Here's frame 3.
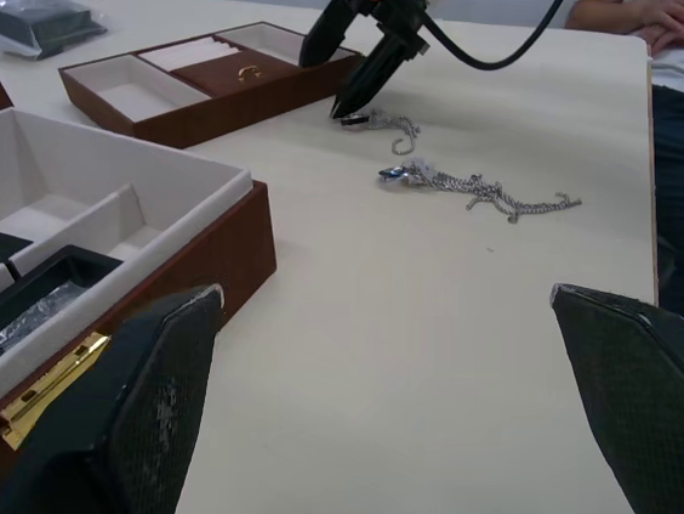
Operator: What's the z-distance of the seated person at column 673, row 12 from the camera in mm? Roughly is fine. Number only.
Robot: 858
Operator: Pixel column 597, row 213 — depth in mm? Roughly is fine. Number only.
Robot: 276
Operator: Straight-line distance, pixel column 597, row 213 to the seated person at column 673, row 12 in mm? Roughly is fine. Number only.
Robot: 853
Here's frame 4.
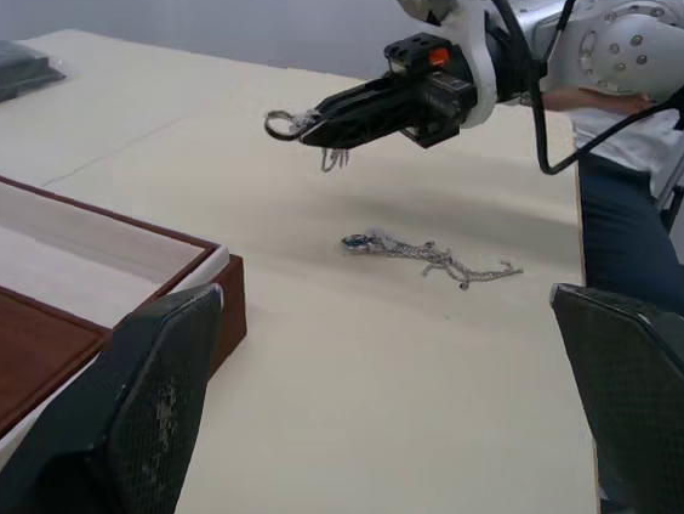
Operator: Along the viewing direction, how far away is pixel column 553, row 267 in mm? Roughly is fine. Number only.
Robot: 322
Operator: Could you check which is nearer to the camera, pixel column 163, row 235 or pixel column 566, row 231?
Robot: pixel column 163, row 235
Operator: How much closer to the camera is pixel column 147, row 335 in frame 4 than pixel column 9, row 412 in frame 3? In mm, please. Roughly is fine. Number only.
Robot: 58
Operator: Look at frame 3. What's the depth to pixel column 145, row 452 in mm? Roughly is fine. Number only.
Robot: 64
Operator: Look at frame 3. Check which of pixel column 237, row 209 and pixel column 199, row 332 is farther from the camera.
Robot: pixel column 237, row 209
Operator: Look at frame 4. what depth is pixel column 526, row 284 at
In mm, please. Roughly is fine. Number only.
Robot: 306
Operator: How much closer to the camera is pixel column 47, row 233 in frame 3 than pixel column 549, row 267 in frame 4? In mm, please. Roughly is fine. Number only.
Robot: 56
